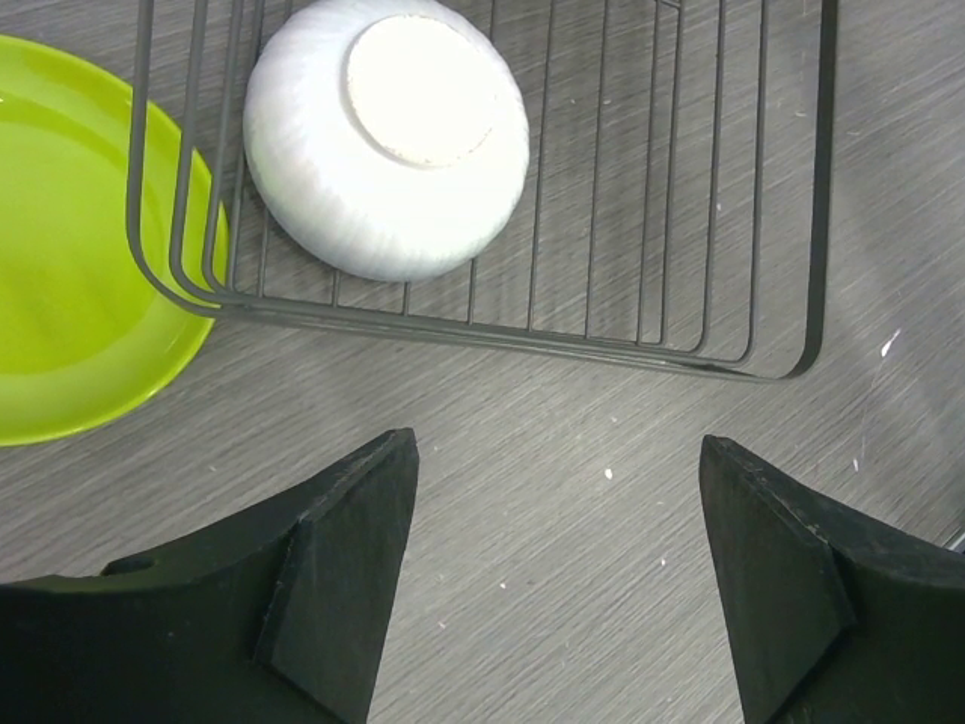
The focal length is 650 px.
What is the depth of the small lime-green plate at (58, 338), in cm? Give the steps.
Physical span ~ 14.4 cm
Opposite edges: (69, 56), (69, 433)
Span in pixels = 433 - 56 = 377 px
Distance from the camera = focal length * physical span / span in pixels = 650 * 14.4 / 377 = 24.8 cm
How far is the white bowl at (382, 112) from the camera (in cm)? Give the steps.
Physical span ~ 10.3 cm
Opposite edges: (245, 141), (528, 141)
Span in pixels = 528 - 245 = 283 px
Distance from the camera = focal length * physical span / span in pixels = 650 * 10.3 / 283 = 23.7 cm
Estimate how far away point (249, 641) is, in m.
0.073
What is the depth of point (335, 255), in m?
0.245
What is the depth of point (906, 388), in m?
0.457
